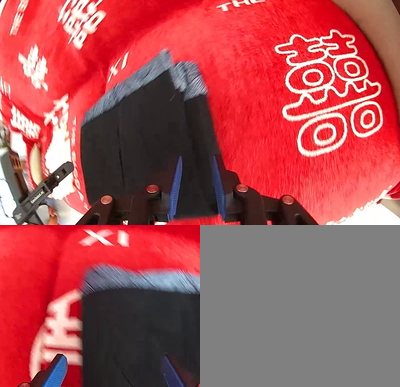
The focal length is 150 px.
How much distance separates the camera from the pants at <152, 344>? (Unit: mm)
Roughly 163 mm
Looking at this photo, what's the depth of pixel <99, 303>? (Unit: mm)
Roughly 175 mm
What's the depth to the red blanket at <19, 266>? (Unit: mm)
Roughly 275 mm
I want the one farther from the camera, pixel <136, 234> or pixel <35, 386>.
Pixel <136, 234>
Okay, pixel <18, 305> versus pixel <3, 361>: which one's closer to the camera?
Pixel <3, 361>
